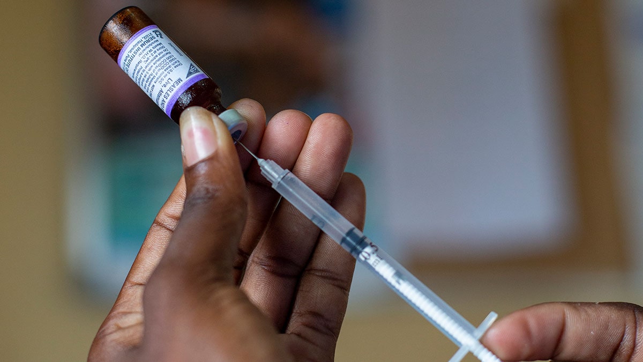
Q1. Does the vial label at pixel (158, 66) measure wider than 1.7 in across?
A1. No.

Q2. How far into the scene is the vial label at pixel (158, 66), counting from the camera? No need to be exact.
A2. Roughly 22 cm.

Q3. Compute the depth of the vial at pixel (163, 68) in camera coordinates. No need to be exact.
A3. Roughly 22 cm.

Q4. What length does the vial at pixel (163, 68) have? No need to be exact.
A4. Roughly 5 cm.

